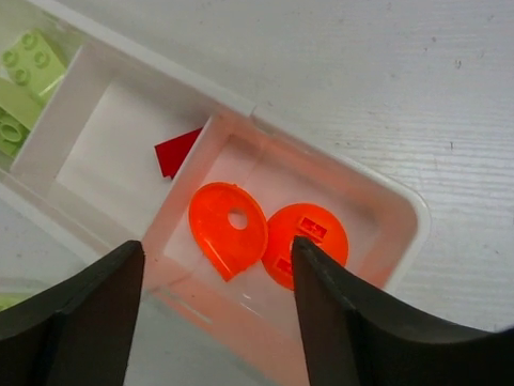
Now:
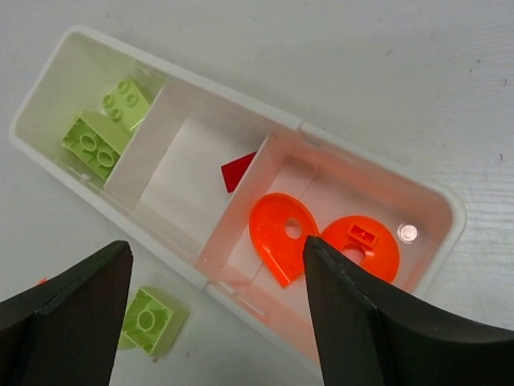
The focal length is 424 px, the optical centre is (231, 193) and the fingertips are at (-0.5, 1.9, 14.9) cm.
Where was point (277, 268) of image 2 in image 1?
[219, 260]
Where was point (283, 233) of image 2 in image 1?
[227, 223]
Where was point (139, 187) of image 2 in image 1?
[55, 166]
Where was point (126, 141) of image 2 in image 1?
[37, 112]
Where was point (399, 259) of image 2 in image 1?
[347, 251]
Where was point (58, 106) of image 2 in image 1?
out of view
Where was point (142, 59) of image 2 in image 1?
[53, 11]
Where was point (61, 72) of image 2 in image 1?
out of view
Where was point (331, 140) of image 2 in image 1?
[287, 129]
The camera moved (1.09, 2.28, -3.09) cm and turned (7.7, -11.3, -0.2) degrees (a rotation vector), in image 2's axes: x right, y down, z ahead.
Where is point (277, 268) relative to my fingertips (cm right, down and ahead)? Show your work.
In image 1: (219, 260)
Lens distortion: small
Corrected for the turn = (219, 260) rotated by (-7.7, 11.3, 0.2) degrees = (304, 322)
Shift in y = 322 - 268 = 54 px
Pixels from centre = 322 - 193 = 129 px
Depth = (focal length × move down - pixels from centre × move ahead) / shift = (424 × 2.28 - 129 × (-3.09)) / 54 = (966.72 - (-398.61)) / 54 = 1365.33 / 54 = 25.3 cm
Right of the camera = (x - centre x) × depth / focal length = (277 - 231) × 25.3 / 424 = 2.7 cm
Down from the camera = (y - centre y) × depth / focal length = (268 - 193) × 25.3 / 424 = 4.5 cm
From the fingertips = (right, down, depth) - fingertips = (2.7, 4.5, 25.3) - (-0.5, 1.9, 14.9) = (3.2, 2.6, 10.4) cm
Between the fingers? no
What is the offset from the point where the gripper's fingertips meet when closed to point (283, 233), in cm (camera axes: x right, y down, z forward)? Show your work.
In image 1: (227, 223)
Lens distortion: small
Corrected for the turn = (227, 223) rotated by (-7.7, 11.3, 0.2) degrees = (312, 283)
Shift in y = 283 - 233 = 50 px
Pixels from centre = 283 - 193 = 90 px
Depth = (focal length × move down - pixels from centre × move ahead) / shift = (424 × 2.28 - 90 × (-3.09)) / 50 = (966.72 - (-278.1)) / 50 = 1244.82 / 50 = 24.9 cm
Right of the camera = (x - centre x) × depth / focal length = (283 - 231) × 24.9 / 424 = 3.1 cm
Down from the camera = (y - centre y) × depth / focal length = (233 - 193) × 24.9 / 424 = 2.3 cm
From the fingertips = (right, down, depth) - fingertips = (3.1, 2.3, 24.9) - (-0.5, 1.9, 14.9) = (3.6, 0.4, 10.0) cm
Between the fingers? no
